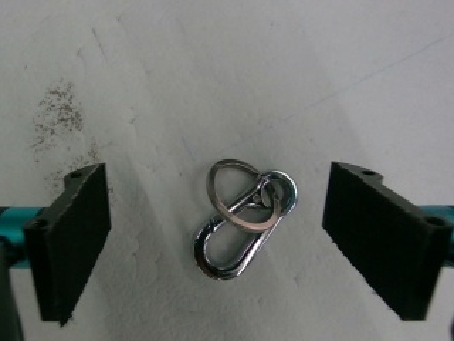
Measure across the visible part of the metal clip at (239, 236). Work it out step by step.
Physical span ≈ 4.3 cm
Edge pixels: (229, 279), (256, 170)
Span in pixels = √((256 - 229)² + (279 - 170)²) = 112 px
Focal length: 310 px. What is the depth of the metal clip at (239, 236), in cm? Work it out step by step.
Depth = focal length × physical span / span in pixels = 310 × 4.3 / 112 = 11.9 cm
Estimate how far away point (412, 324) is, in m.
0.125
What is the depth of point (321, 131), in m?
0.129
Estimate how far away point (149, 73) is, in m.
0.123
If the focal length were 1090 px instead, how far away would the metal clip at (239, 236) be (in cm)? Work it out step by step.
Depth = focal length × physical span / span in pixels = 1090 × 4.3 / 112 = 41.8 cm
